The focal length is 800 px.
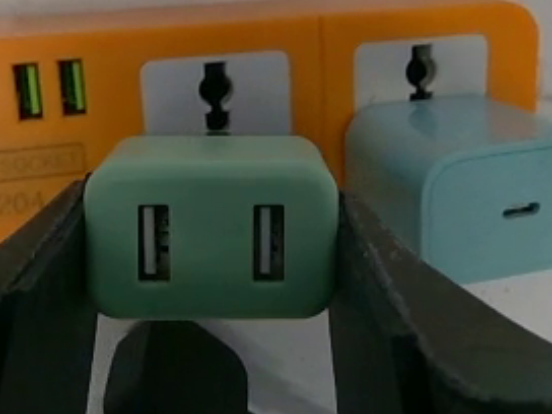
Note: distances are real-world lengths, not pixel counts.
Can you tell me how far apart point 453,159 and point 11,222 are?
97mm

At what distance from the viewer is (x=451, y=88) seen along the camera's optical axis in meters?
0.191

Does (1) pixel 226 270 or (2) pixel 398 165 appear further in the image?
(2) pixel 398 165

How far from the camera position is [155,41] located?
0.561ft

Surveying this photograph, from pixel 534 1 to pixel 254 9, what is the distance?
3.35 inches

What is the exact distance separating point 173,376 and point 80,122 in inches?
2.82

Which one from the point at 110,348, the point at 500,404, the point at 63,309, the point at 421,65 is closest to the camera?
the point at 500,404

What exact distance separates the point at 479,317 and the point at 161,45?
10.6cm

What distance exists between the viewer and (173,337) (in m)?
0.216

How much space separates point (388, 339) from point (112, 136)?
0.105m

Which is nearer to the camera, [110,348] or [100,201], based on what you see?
[100,201]

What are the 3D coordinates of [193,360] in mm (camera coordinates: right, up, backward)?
(-22, -40, -216)

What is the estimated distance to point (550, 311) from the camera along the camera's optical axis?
258mm

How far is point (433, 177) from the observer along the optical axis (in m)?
0.150

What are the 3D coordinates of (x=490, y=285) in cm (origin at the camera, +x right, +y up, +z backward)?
(6.5, -2.3, -25.0)

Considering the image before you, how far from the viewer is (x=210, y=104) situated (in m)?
0.179

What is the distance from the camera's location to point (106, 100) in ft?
0.567

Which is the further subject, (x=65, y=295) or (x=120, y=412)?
(x=120, y=412)

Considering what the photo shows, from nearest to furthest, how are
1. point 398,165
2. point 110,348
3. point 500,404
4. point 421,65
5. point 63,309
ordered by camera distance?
point 500,404 → point 63,309 → point 398,165 → point 421,65 → point 110,348

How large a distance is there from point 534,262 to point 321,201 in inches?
2.22

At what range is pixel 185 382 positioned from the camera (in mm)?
209

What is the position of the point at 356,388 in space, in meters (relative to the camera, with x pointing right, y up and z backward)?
(0.011, -0.025, -0.114)

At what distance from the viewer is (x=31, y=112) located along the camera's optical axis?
172mm
